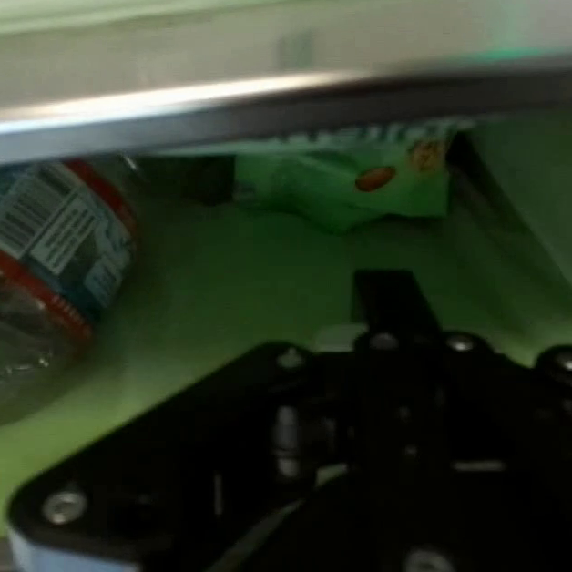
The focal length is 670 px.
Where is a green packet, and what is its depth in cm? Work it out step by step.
Pixel: (352, 186)
Endpoints: (234, 197), (444, 165)
Span in the image = √((444 - 234)² + (197 - 165)²) = 212 px
Real span ≈ 8.1 cm
Depth = focal length × real span / span in the image = 670 × 8.1 / 212 = 25.6 cm
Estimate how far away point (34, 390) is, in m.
0.188
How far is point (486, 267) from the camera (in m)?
0.220
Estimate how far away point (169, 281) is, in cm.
23.0
